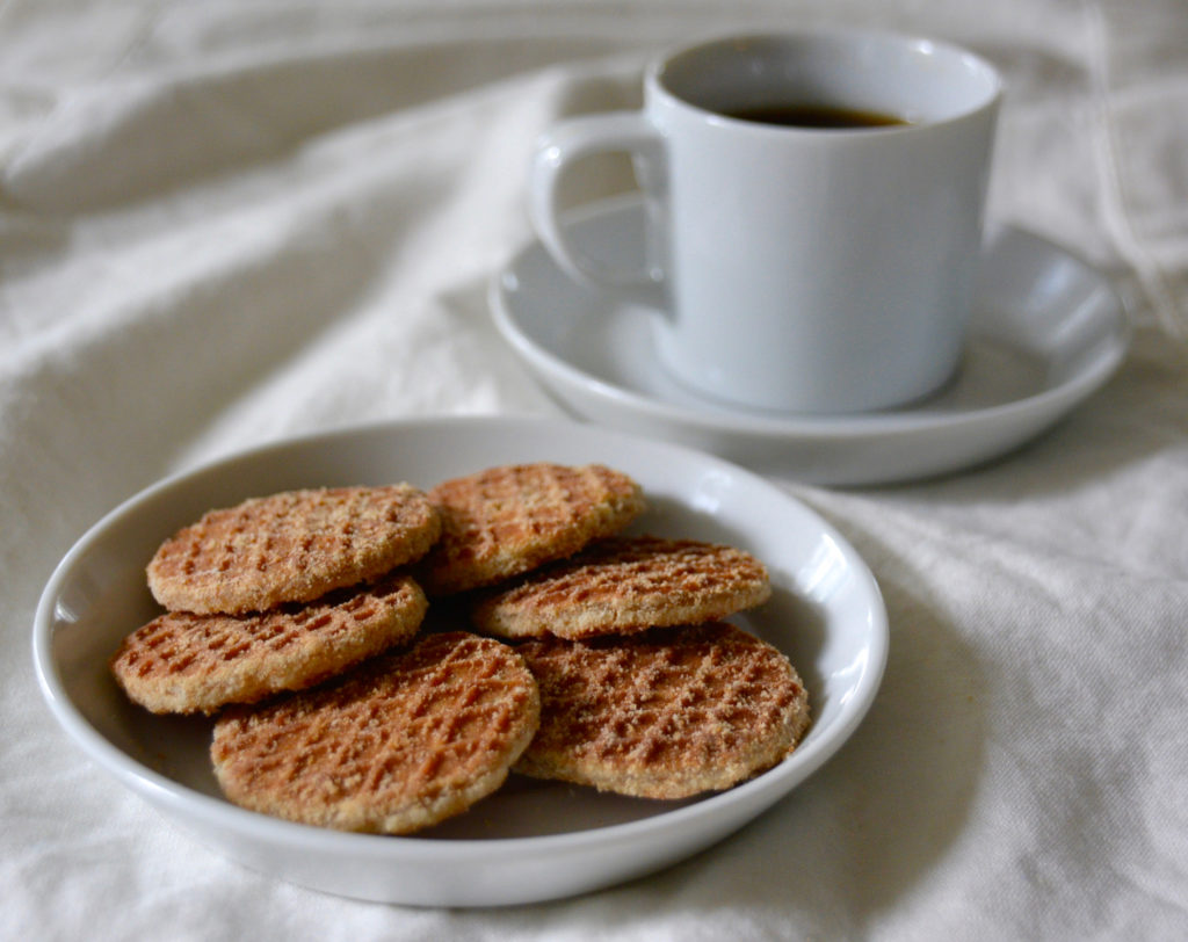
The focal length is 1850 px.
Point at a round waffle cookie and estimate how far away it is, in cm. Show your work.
Pixel: (384, 739)
Edge pixels: (219, 782), (538, 698)
Size in the image = √((538 − 219)² + (782 − 698)²) = 330 px
Physical size ≈ 5.6 cm
Distance from the camera = focal length × physical size / size in the image = 1850 × 5.6 / 330 = 31.4 cm
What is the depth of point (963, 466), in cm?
41.9
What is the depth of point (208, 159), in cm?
56.0
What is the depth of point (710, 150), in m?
0.407
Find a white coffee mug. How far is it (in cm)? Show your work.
Pixel: (797, 211)
Edge pixels: (530, 201), (979, 222)
Size in the image = √((979 − 530)² + (222 − 201)²) = 449 px
Physical size ≈ 10.2 cm
Distance from the camera = focal length × physical size / size in the image = 1850 × 10.2 / 449 = 42.0 cm
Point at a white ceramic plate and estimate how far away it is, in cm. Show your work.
Pixel: (527, 810)
Edge pixels: (40, 680), (883, 650)
Size in the image = √((883 − 40)² + (680 − 650)²) = 844 px
Physical size ≈ 15.5 cm
Distance from the camera = focal length × physical size / size in the image = 1850 × 15.5 / 844 = 34.0 cm
